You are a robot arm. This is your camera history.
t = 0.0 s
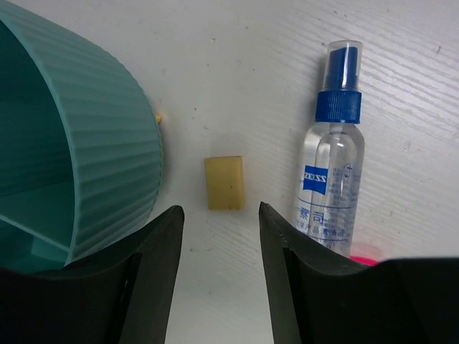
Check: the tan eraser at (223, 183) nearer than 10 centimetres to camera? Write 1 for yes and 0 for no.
0
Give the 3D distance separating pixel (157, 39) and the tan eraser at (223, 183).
9.9 centimetres
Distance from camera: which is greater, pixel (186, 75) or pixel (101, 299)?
pixel (186, 75)
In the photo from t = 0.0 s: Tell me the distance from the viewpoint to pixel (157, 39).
17.7 centimetres
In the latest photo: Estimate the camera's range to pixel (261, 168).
17.8 centimetres
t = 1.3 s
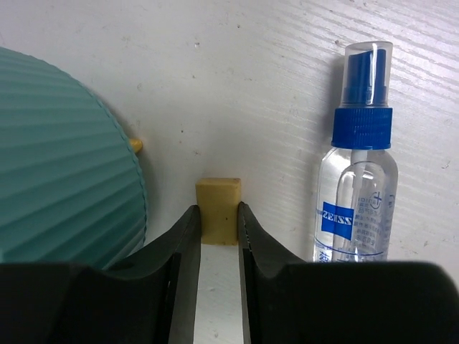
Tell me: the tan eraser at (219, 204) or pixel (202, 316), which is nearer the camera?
the tan eraser at (219, 204)
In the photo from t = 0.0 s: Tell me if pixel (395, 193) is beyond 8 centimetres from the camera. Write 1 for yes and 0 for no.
1
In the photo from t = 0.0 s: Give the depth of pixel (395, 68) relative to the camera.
15.6 centimetres
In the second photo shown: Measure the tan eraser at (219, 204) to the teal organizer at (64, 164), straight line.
7.4 centimetres
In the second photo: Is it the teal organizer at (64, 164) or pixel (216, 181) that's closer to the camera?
the teal organizer at (64, 164)
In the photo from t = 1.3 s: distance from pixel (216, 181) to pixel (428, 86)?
10.5 centimetres
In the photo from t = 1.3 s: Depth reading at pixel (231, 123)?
14.2 centimetres
